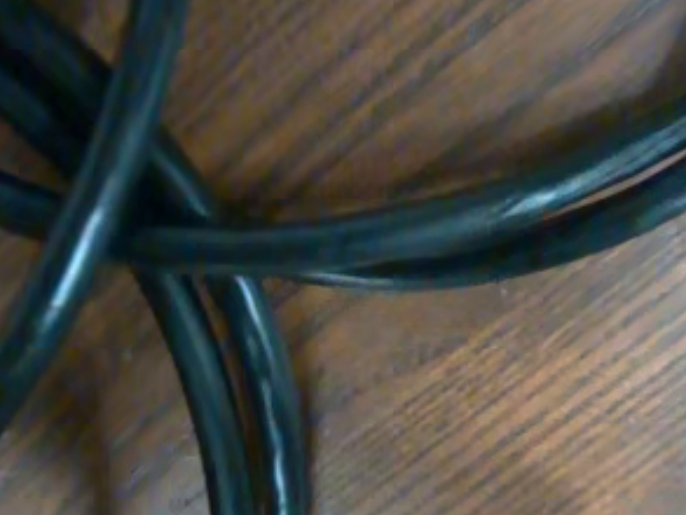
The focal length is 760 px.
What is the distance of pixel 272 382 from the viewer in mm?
98

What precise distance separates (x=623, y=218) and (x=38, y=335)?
70 millimetres

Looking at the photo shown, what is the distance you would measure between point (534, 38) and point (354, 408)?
0.053 meters

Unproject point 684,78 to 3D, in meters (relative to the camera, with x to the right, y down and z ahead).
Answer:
(0.043, -0.023, 0.095)

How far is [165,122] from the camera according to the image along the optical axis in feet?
0.322

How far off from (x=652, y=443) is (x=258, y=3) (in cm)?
7.8

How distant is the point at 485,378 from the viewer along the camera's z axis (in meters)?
0.101

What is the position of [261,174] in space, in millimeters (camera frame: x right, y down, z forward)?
(-10, -10, 99)

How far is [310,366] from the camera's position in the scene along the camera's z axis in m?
0.101

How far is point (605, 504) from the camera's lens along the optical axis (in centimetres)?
10.2

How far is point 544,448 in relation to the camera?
4.00 inches

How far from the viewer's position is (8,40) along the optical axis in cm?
8.9

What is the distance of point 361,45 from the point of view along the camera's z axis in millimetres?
96

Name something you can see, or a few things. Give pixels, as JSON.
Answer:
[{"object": "cables", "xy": [464, 244]}]
